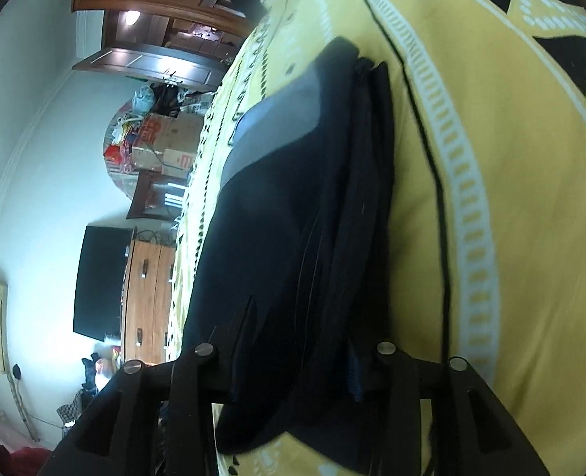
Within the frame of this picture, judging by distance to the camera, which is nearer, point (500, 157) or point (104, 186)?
point (500, 157)

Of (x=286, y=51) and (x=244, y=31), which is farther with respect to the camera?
(x=244, y=31)

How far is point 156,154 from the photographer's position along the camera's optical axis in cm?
156.0

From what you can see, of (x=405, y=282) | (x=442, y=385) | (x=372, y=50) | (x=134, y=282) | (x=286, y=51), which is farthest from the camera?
(x=134, y=282)

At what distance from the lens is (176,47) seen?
194.2 centimetres

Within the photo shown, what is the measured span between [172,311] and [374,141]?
0.828m

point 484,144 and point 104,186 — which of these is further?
point 104,186

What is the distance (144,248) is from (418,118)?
158.4 centimetres

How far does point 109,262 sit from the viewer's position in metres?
1.402

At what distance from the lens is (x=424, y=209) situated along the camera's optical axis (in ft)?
0.354

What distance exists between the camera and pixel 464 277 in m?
0.083

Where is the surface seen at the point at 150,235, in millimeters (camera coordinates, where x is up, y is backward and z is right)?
(23, -1692, -1087)

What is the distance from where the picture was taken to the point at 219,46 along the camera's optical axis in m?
1.996

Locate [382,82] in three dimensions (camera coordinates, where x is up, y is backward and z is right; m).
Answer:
(0.108, -0.140, 0.061)

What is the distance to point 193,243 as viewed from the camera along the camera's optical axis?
61.0 centimetres

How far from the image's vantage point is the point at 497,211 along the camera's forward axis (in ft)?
0.240

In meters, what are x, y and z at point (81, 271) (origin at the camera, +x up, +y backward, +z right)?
(-0.237, -1.323, -1.548)

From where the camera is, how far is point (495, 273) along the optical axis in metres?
0.071

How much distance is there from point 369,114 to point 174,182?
1.961m

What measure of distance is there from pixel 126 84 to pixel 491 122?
2906 millimetres

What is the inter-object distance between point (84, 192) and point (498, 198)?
2324 mm

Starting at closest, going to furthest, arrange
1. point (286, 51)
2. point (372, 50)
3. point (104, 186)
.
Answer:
point (372, 50), point (286, 51), point (104, 186)

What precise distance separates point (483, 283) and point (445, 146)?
0.220 feet
